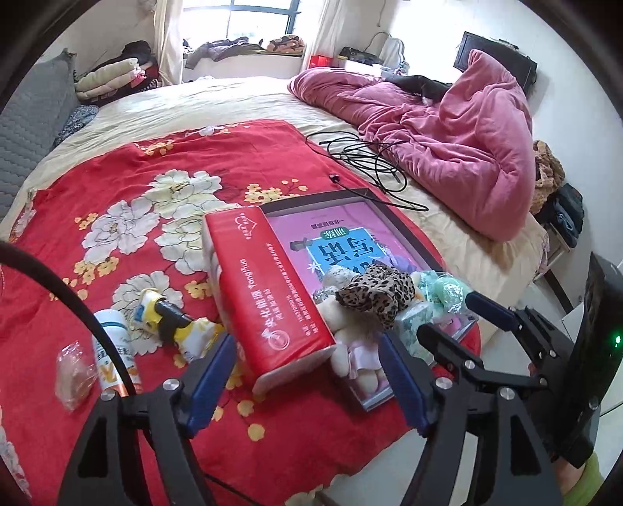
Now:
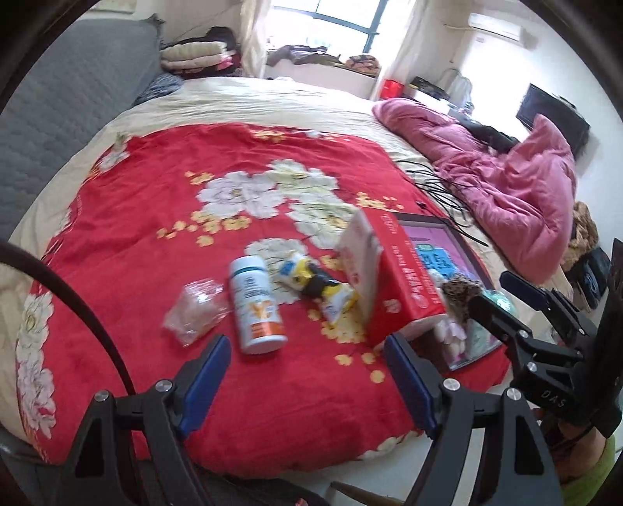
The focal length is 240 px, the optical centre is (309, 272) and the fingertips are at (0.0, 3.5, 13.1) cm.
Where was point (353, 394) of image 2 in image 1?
[227, 457]
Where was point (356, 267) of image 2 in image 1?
[214, 294]
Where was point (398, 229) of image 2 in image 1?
[256, 231]
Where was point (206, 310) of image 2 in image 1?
[75, 377]
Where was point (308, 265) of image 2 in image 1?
[155, 307]
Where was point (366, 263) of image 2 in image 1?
[216, 289]
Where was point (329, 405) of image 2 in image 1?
[202, 468]
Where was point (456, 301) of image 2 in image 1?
[363, 311]
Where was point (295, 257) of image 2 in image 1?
[146, 298]
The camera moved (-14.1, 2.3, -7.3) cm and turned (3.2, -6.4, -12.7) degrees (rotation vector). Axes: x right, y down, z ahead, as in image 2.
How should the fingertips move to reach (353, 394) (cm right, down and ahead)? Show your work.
Match in image 1: (227, 457)
Lens distortion: too large to triangulate
Estimated depth ≈ 23.8 cm
Right of the camera ≈ 4.9 cm
Down from the camera ≈ 13.6 cm
Offset = (right, down, depth) − fingertips = (4.9, 13.6, 23.8) − (0.0, 3.5, 13.1) = (4.9, 10.1, 10.7) cm
Would the fingertips close on that exact spot? no
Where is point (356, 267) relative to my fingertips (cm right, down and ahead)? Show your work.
Match in image 1: (214, 294)
Lens distortion: small
Corrected for the turn = (214, 294) rotated by (-3.2, 6.4, 12.7) degrees = (239, 289)
Parallax in x = 239 − 356 = -117 px
Pixels from centre = 239 − 309 = -70 px
Depth = (focal length × move right − pixels from centre × move ahead) ÷ parallax = (240 × (-14.1) − (-70) × (-7.3)) ÷ (-117) = (-3384 − 511) ÷ (-117) = -3895 ÷ (-117) = 33.3 cm
Right of the camera = (x − centre x) × depth ÷ focal length = (356 − 309) × 33.3 ÷ 240 = 6.5 cm
Down from the camera = (y − centre y) × depth ÷ focal length = (267 − 272) × 33.3 ÷ 240 = -0.7 cm
Offset = (right, down, depth) − fingertips = (6.5, -0.7, 33.3) − (0.0, 3.5, 13.1) = (6.5, -4.2, 20.2) cm
Would the fingertips close on that exact spot? no
